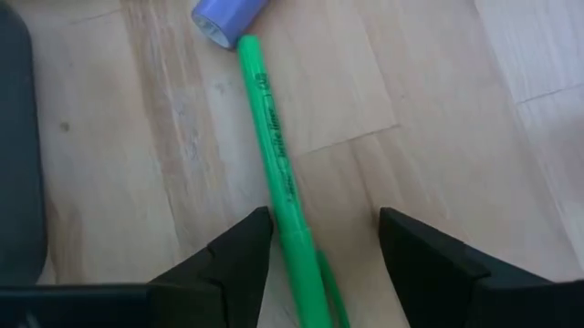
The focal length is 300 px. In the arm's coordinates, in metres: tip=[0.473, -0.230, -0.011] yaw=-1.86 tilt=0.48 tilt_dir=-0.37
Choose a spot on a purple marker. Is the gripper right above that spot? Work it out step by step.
Purple marker: pixel (228, 16)
Where the gripper would land: (321, 218)
Offset right in the image ≈ -0.031 m
Offset up in the image ≈ 0.061 m
Image right, in the arm's axes = (cos(yaw), sin(yaw)) = (cos(-1.86), sin(-1.86)) = (-0.285, -0.958)
Image up, in the arm's axes = (-sin(yaw), cos(yaw)) = (0.958, -0.285)
Move = offset right × image right + offset up × image up = -0.031 × (-0.285, -0.958) + 0.061 × (0.958, -0.285) = (0.067, 0.012) m
Target = tip + move = (0.473, -0.230) + (0.067, 0.012) = (0.540, -0.218) m
Distance to move = √(0.067² + 0.012²) = 0.068 m
Lined up (within 0.02 m)? 0.068 ≥ 0.02, so no
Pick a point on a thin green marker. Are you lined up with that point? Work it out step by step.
Thin green marker: pixel (273, 173)
Where the gripper would land: (321, 218)
Offset right in the image ≈ -0.018 m
Offset up in the image ≈ 0.014 m
Image right, in the arm's axes = (cos(yaw), sin(yaw)) = (cos(-1.86), sin(-1.86)) = (-0.285, -0.958)
Image up, in the arm's axes = (-sin(yaw), cos(yaw)) = (0.958, -0.285)
Move = offset right × image right + offset up × image up = -0.018 × (-0.285, -0.958) + 0.014 × (0.958, -0.285) = (0.019, 0.013) m
Target = tip + move = (0.473, -0.230) + (0.019, 0.013) = (0.492, -0.217) m
Distance to move = √(0.019² + 0.013²) = 0.023 m
Lined up (within 0.02 m)? 0.023 ≥ 0.02, so no
